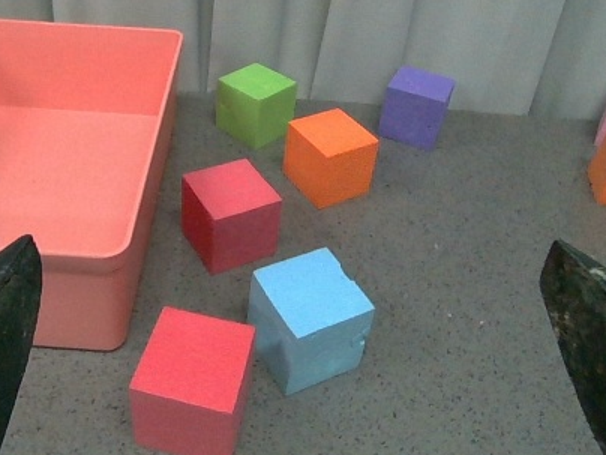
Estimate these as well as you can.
1. Could you tell me the side and height adjustment to line the gripper up with the block at pixel 194,373? Spell it out.
left: three centimetres / down: twenty centimetres
2. Side offset from my fingertips to the red foam cube at pixel 230,204? Spell it out.
left: one centimetre
3. What is the remaining forward travel for the fingers to reach the block at pixel 194,373? Spell it out.
fifteen centimetres
4. How far forward, along the gripper's axis, is the red foam cube at pixel 230,204 from the tips of the jaws? Spell it out.
twenty-nine centimetres
